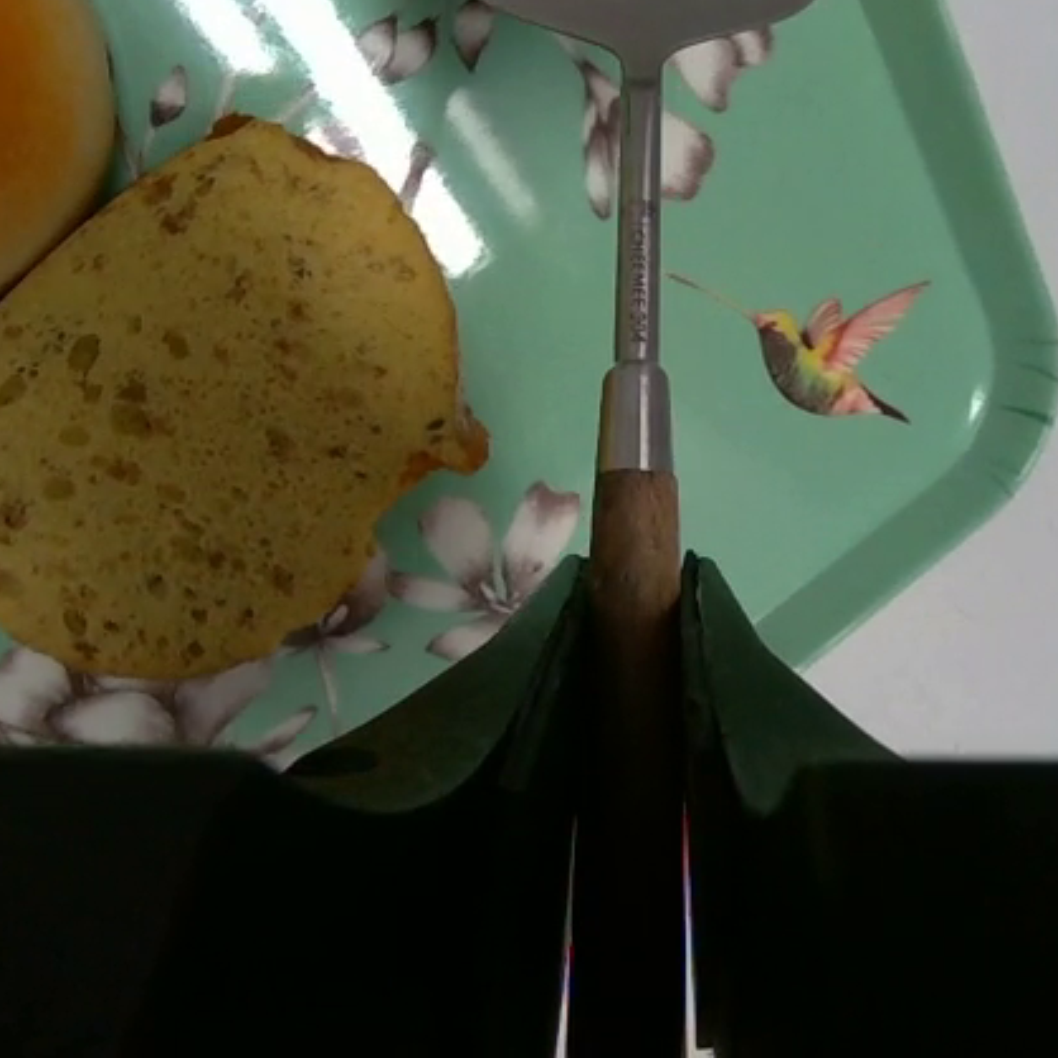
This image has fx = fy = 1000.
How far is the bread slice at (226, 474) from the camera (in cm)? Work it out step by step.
True size ≈ 8.2 cm
Edges: (32, 272), (342, 595)
Size in the image = √((342 − 32)² + (595 − 272)²) = 448 px
Distance = focal length × true size ÷ size in the image = 1000 × 8.2 ÷ 448 = 18.3 cm
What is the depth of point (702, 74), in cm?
22.9
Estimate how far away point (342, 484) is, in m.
0.20
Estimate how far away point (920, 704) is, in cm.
32.3
